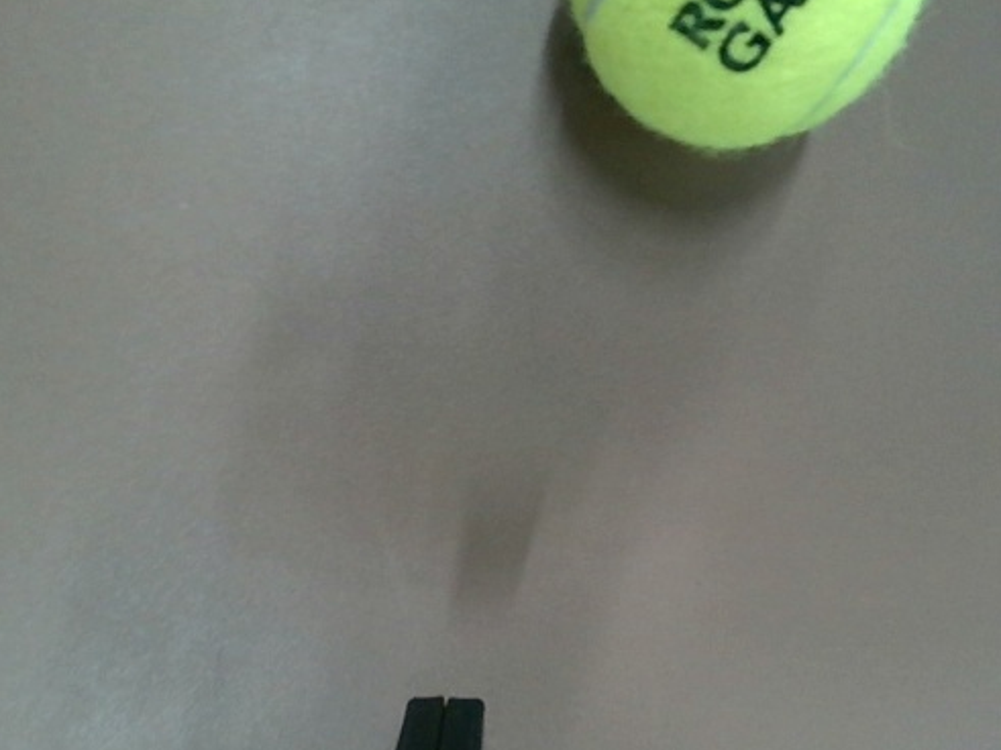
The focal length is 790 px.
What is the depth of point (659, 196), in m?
0.20
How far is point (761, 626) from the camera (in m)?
0.22
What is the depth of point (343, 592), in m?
0.20
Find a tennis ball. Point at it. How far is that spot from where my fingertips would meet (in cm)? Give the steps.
Where the fingertips would meet: pixel (446, 745), depth ≈ 16.4 cm
Tennis ball: pixel (751, 41), depth ≈ 13.5 cm
Forward = object depth - fingertip depth = 13.5 - 16.4 = -2.9 cm
Right of the fingertips ≈ 5.4 cm
Down from the fingertips ≈ -13.2 cm
Straight-line distance = √(forward² + right² + down²) = √((-2.9)² + 5.4² + (-13.2)²) = 14.6 cm
